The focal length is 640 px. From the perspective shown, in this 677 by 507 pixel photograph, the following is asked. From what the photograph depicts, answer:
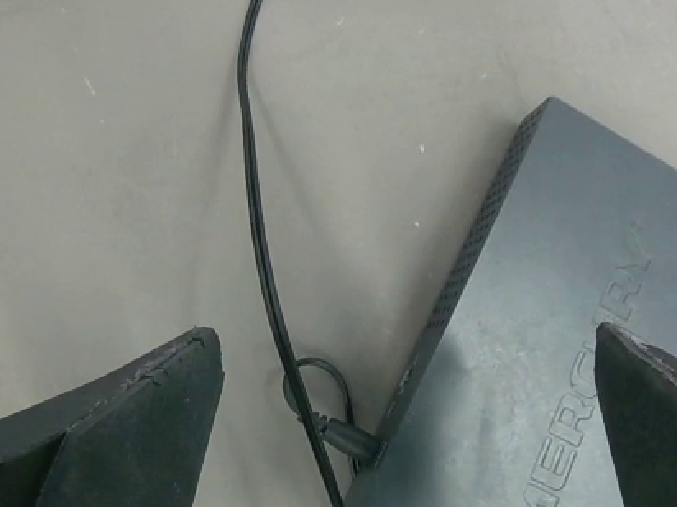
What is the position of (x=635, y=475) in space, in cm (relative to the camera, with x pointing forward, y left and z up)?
(11.6, -5.6, -4.2)

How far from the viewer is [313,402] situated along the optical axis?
207 millimetres

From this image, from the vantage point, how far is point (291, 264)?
215 millimetres

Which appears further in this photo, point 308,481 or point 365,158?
point 365,158

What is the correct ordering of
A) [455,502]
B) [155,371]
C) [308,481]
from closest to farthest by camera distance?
[155,371] < [455,502] < [308,481]

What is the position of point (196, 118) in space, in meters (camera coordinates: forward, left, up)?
(0.220, 0.047, 0.045)

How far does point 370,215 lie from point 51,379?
112 mm

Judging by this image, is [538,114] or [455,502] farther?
[538,114]

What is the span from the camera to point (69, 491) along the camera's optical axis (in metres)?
0.089

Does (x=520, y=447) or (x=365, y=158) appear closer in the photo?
(x=520, y=447)

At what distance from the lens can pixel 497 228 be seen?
19.7cm

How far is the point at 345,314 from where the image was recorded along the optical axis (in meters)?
0.214

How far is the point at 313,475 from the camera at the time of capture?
0.204 meters

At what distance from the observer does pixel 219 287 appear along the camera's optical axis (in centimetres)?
21.1

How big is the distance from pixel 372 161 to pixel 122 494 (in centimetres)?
14.7

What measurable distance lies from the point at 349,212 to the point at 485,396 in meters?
0.077

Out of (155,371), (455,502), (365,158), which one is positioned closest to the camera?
(155,371)

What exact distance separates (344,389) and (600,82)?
0.153m

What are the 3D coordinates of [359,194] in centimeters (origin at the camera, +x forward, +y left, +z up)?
(22.2, -0.7, 2.0)

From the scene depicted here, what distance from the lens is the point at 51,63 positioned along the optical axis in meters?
0.218

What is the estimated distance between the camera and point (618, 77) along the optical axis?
0.243 m

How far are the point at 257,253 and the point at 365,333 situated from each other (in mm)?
44

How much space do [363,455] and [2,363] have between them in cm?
11.1
